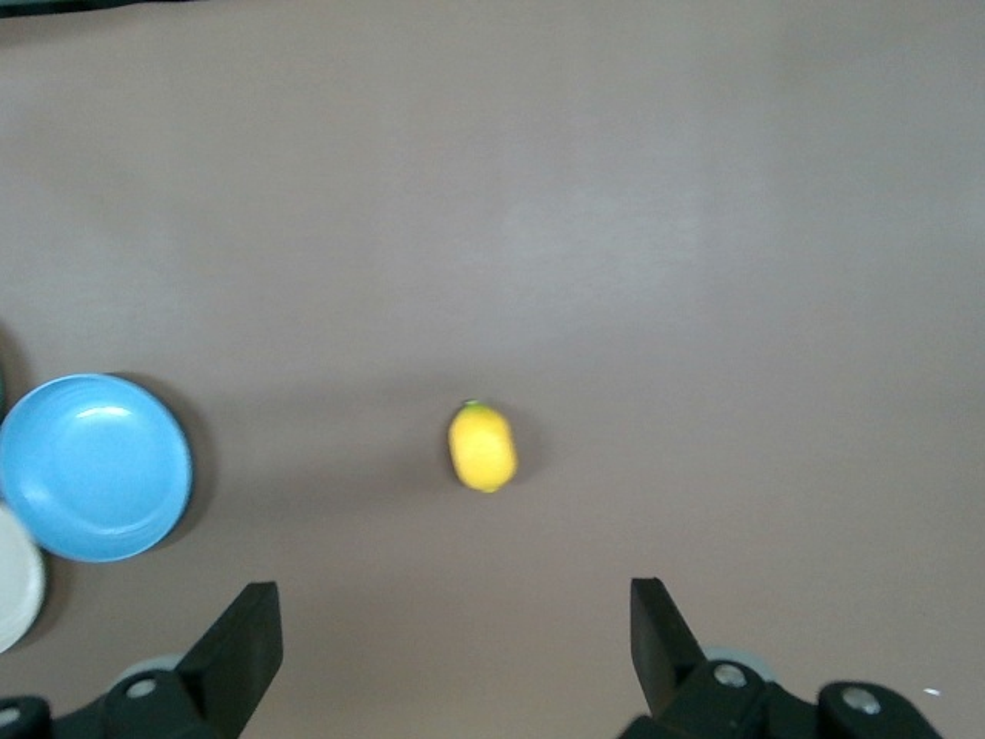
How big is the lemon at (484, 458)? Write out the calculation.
True size ~ 9.3 cm
Edges: (472, 400), (491, 492)
Size in pixels = sqrt((491 - 472)**2 + (492 - 400)**2) = 94 px
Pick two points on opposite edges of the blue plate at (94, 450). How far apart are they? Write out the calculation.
True size ~ 19.9 cm
Edges: (96, 374), (96, 561)
Size in pixels = 561 - 374 = 187 px
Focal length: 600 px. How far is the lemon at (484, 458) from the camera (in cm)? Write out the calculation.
Depth = focal length * true size / size in pixels = 600 * 9.3 / 94 = 59.4 cm
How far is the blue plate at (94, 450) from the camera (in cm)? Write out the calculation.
Depth = focal length * true size / size in pixels = 600 * 19.9 / 187 = 63.9 cm
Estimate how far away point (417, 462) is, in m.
0.639
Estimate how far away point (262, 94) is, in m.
0.598
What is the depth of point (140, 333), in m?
0.626
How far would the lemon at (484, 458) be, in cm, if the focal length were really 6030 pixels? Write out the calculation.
Depth = focal length * true size / size in pixels = 6030 * 9.3 / 94 = 596.6 cm
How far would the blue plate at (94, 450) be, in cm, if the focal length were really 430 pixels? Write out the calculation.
Depth = focal length * true size / size in pixels = 430 * 19.9 / 187 = 45.8 cm
